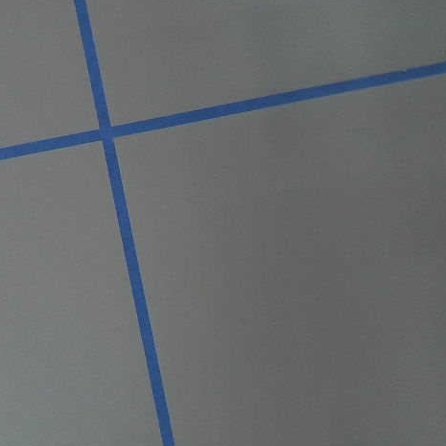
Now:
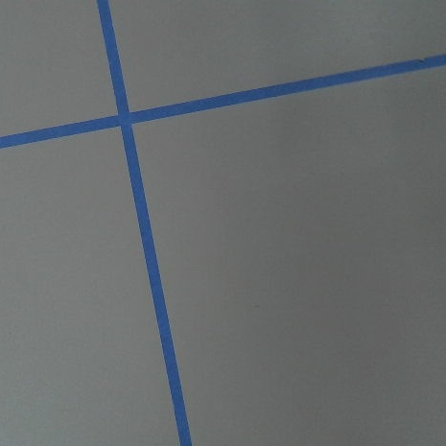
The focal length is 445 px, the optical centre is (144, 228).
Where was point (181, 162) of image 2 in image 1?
[164, 176]
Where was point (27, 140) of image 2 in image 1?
[7, 155]
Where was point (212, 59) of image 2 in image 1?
[193, 72]
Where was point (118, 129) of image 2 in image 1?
[99, 143]
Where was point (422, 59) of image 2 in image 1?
[403, 71]
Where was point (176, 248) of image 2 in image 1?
[159, 263]
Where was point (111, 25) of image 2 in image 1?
[91, 38]
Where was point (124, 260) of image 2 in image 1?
[107, 275]
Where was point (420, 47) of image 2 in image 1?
[401, 59]
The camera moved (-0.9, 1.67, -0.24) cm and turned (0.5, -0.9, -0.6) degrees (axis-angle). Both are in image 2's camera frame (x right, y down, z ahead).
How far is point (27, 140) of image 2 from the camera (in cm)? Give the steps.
Same point in image 1: (7, 155)
Lens distortion: small
Corrected for the turn = (7, 155) rotated by (-0.5, 0.9, 0.6) degrees = (16, 158)
Shift in y = 158 − 140 = 18 px
Pixels from centre = 158 − 228 = -70 px
Depth = (focal length × move down − pixels from centre × move ahead) / shift = (445 × 1.67 − (-70) × (-0.24)) / 18 = (743.15 − 16.8) / 18 = 726.35 / 18 = 40.4 cm
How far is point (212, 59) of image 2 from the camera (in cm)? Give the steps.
Same point in image 1: (193, 72)
Lens distortion: small
Corrected for the turn = (193, 72) rotated by (-0.5, 0.9, 0.6) degrees = (202, 77)
Shift in y = 77 − 59 = 18 px
Pixels from centre = 77 − 228 = -151 px
Depth = (focal length × move down − pixels from centre × move ahead) / shift = (445 × 1.67 − (-151) × (-0.24)) / 18 = (743.15 − 36.24) / 18 = 706.91 / 18 = 39.3 cm
